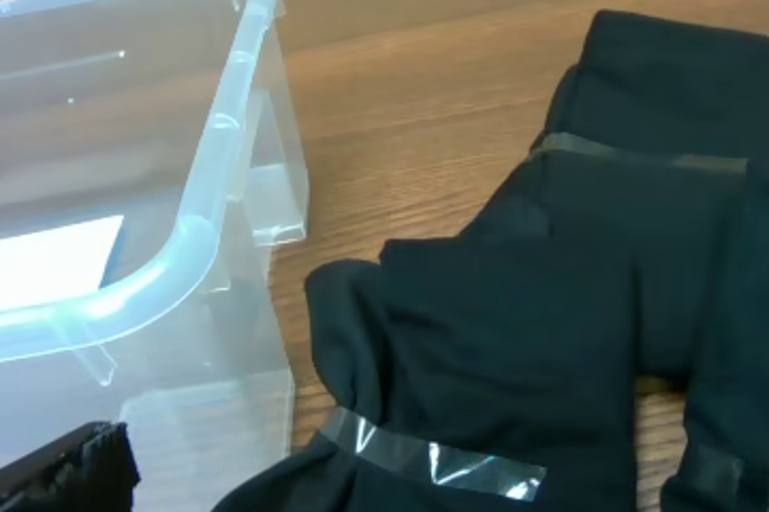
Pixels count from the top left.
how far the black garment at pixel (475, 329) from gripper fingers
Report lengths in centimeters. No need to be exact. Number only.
17
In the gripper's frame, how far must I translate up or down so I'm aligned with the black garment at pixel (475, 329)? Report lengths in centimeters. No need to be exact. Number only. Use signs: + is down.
8
